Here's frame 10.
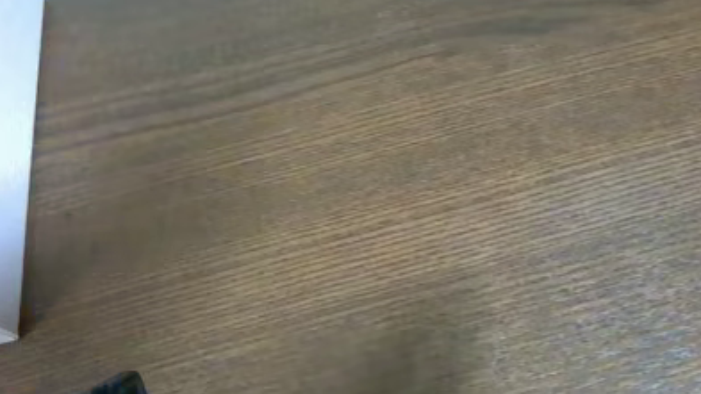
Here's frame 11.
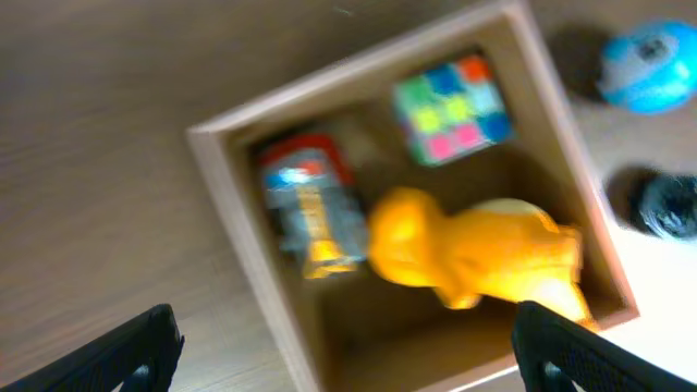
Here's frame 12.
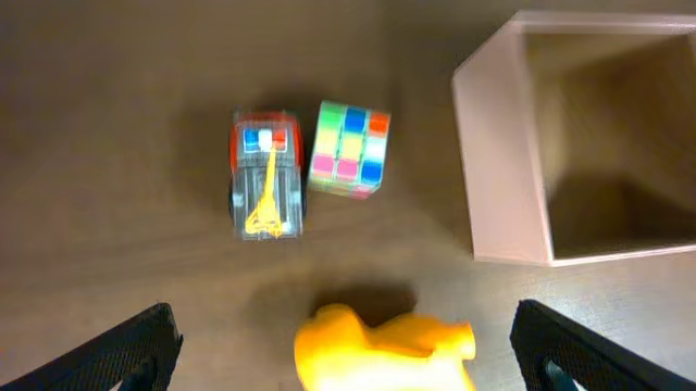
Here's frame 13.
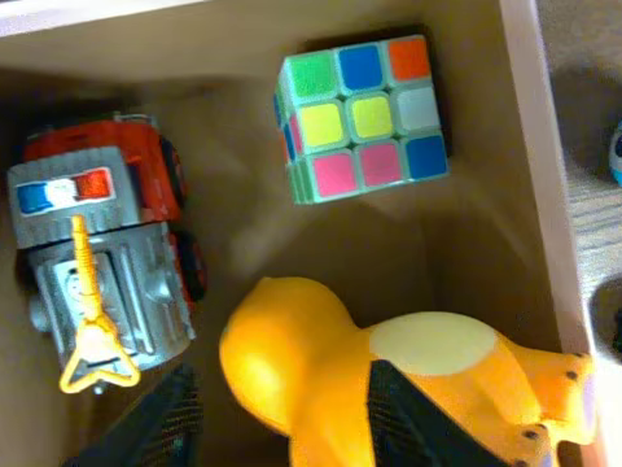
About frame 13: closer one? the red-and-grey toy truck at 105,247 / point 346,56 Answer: red-and-grey toy truck at 105,247
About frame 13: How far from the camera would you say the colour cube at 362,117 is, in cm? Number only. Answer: 16.4
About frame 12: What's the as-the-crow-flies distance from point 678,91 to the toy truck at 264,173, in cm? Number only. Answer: 37.2
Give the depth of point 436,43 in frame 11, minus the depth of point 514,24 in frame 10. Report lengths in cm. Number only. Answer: -5.8
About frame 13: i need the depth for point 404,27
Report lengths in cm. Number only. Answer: 18.4
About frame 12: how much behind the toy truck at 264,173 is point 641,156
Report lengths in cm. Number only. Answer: 11.7
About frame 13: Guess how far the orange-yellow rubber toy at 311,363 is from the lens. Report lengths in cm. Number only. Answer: 15.7
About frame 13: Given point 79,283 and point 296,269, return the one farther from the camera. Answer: point 296,269
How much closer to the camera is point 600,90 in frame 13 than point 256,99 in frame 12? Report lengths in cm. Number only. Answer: 7.1
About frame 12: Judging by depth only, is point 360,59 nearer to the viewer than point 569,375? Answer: no
